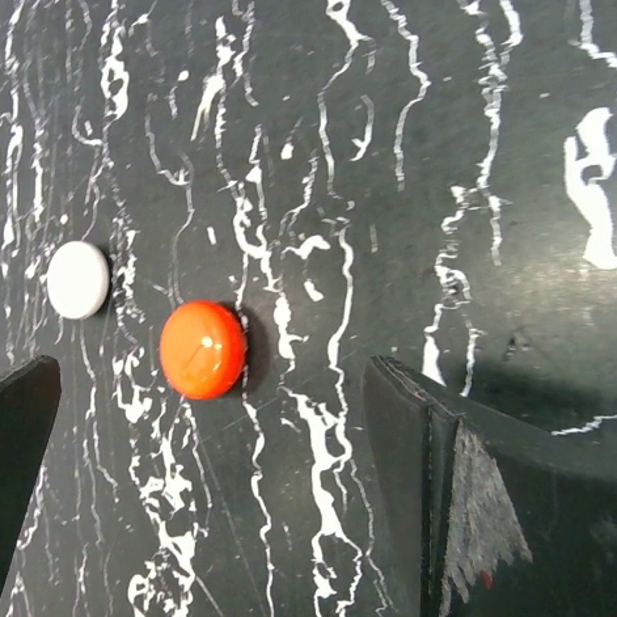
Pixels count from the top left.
Query: If the hand keeps moving straight where it points, how far until the fingertips are level with the white round disc?
Result: 14.1 centimetres
Query: Left of the end effector or right of it, where's the white round disc?
Result: left
